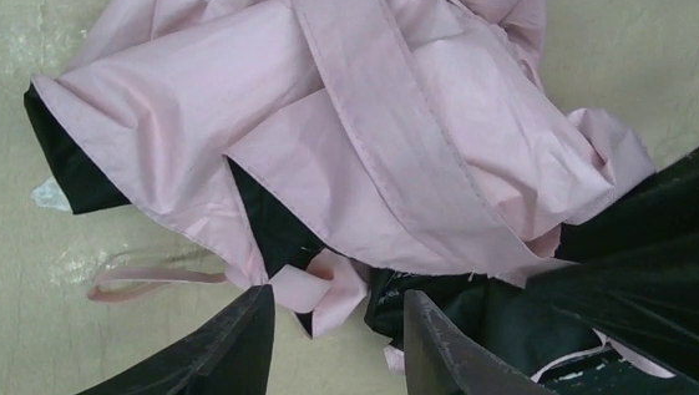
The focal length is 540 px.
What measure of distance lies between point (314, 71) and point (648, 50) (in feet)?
0.730

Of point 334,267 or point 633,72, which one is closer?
point 334,267

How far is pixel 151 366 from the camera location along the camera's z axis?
0.295 ft

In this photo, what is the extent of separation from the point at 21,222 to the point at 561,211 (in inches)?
9.43

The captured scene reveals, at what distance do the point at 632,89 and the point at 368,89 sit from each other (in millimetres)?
220

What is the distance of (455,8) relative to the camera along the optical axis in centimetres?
20.2

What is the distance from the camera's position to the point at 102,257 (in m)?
0.270

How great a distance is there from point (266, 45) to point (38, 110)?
9.0 cm

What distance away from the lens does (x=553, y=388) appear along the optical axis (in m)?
0.371

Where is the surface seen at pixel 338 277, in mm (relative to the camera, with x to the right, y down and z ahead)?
(-6, 42, 281)

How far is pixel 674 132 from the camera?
332 millimetres

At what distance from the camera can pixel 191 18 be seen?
21.1 cm

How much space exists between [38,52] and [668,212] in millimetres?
267

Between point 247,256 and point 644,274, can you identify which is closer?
point 644,274

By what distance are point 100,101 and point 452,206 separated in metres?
0.131

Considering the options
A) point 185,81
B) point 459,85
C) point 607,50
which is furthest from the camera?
point 607,50

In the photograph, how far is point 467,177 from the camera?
167 mm

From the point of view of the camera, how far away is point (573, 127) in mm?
181

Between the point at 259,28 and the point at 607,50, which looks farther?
the point at 607,50

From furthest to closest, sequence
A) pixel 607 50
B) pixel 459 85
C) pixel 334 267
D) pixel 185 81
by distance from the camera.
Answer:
pixel 607 50, pixel 334 267, pixel 185 81, pixel 459 85

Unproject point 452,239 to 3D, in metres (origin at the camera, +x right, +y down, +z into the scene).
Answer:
(0.035, 0.014, 0.180)

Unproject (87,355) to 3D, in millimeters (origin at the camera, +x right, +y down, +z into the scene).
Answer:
(-138, 84, 284)

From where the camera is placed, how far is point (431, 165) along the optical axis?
0.552 feet
